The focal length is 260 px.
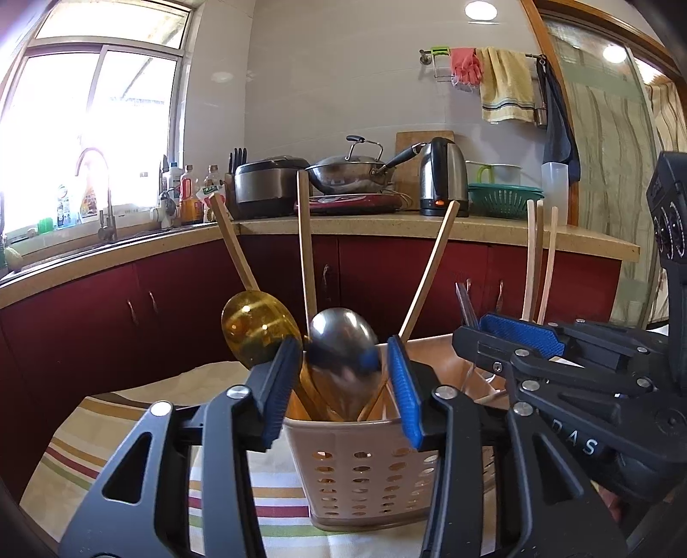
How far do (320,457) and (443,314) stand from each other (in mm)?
522

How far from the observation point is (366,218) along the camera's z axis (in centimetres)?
63.7

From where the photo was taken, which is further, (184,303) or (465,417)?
(184,303)

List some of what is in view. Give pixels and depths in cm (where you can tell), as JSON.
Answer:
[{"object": "striped cloth", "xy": [107, 430]}, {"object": "amber spoon", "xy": [258, 333], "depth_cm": 11.4}, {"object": "steel spoon", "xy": [341, 339], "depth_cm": 11.3}, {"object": "perforated plastic caddy", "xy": [365, 477], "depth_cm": 10.9}]

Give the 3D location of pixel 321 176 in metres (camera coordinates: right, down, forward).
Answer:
(-0.073, -0.332, 0.830)

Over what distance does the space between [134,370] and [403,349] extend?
67.9 centimetres

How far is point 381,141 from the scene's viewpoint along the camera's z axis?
1.064 meters

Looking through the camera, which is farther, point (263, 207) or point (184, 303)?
point (263, 207)

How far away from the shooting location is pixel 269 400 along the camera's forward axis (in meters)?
0.073

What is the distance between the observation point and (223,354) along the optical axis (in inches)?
29.71

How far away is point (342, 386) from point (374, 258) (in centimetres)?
52.1

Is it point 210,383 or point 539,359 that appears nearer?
point 539,359

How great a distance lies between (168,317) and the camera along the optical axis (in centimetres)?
57.3

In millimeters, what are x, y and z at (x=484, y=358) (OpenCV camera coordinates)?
(68, 40, 111)

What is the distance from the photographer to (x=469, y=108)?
0.846 m

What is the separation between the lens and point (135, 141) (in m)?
0.868

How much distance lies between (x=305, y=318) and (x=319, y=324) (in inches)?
26.29

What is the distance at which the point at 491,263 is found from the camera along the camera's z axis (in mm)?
499
